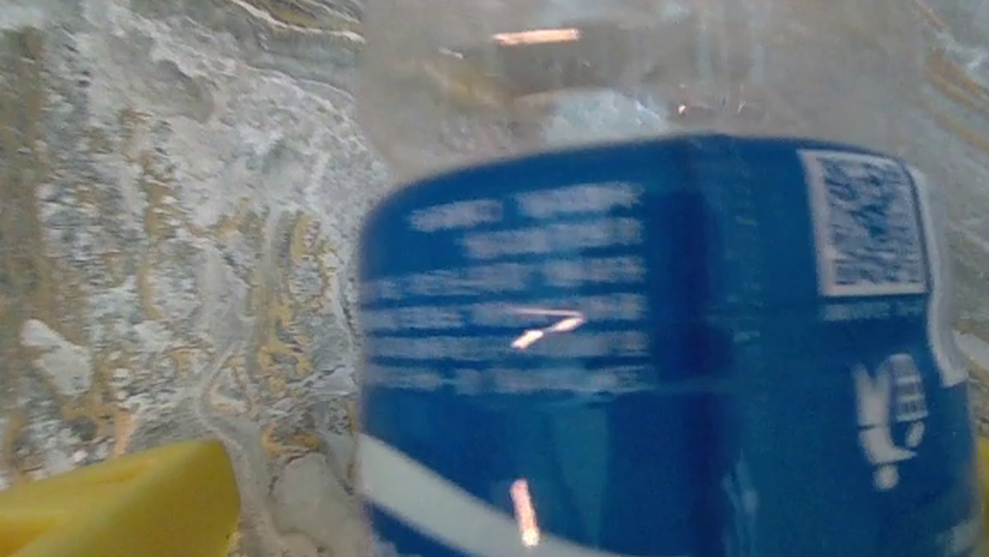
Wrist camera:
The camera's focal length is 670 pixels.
[request] how much do we translate the arm in the plane normal to the approach direction to target the bottle at x=664, y=377
A rough figure will do.
[reply] right 8 mm, up 37 mm
